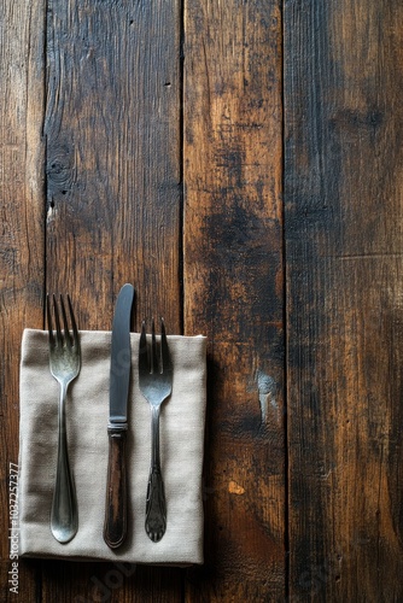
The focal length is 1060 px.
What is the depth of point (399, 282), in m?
0.531
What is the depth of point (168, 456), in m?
0.520
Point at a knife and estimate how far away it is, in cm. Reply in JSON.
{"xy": [118, 421], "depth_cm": 51.9}
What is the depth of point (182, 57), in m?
0.544
